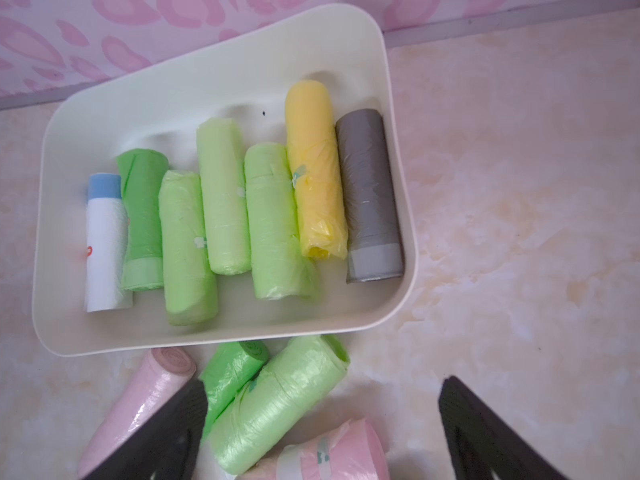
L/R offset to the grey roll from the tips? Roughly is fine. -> Right 4 cm.
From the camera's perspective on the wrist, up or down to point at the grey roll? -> Up.
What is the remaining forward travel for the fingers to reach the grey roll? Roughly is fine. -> 17 cm.
